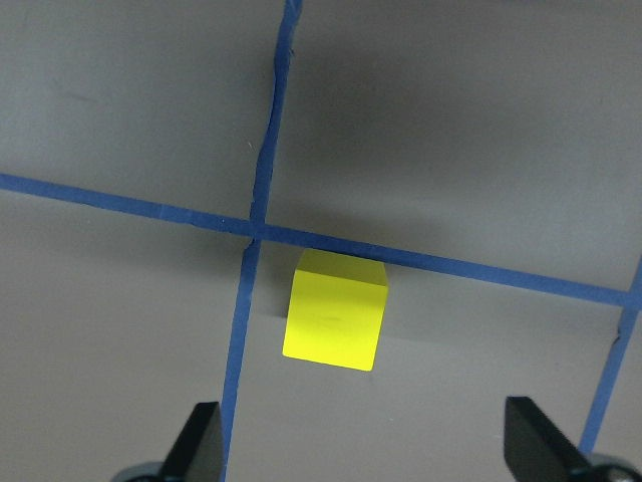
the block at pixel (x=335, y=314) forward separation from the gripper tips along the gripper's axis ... 8.0 centimetres
